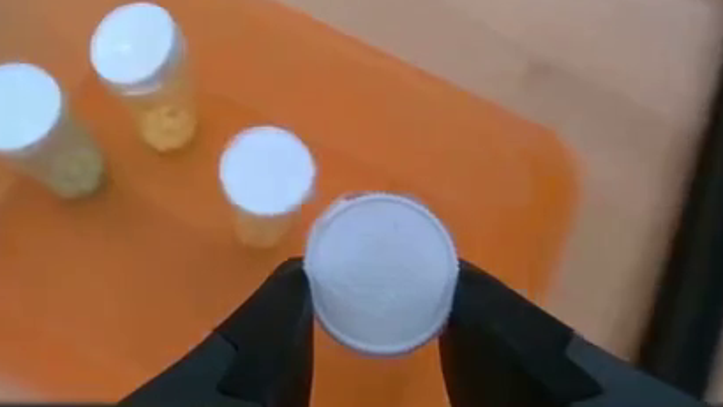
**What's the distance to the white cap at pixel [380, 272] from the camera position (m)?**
0.088 m.

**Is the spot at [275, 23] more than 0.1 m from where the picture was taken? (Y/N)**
Y.

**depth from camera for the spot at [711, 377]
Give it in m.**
0.228 m.

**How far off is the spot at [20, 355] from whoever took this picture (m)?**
0.191 m.

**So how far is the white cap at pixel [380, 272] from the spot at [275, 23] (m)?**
0.177 m.

